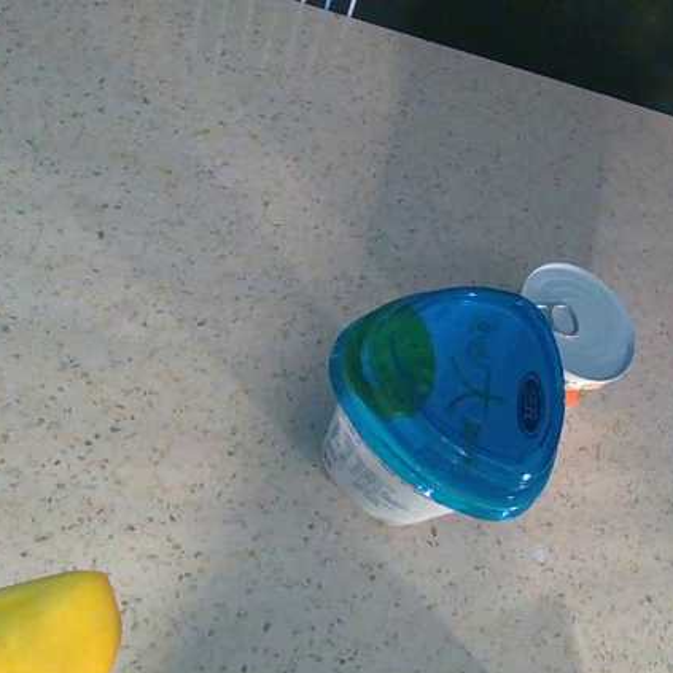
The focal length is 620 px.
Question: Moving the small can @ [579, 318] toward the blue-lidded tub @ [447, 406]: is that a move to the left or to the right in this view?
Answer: left

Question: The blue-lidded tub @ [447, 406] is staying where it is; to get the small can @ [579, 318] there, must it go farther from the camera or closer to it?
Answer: closer

